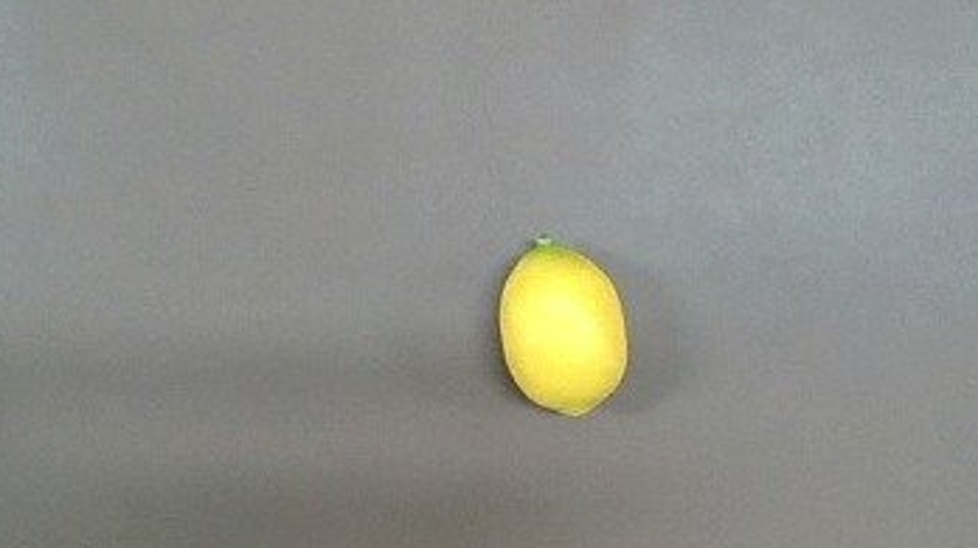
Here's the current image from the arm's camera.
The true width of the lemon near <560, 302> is 6.1 centimeters.
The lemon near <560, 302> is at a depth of 52.5 centimeters.
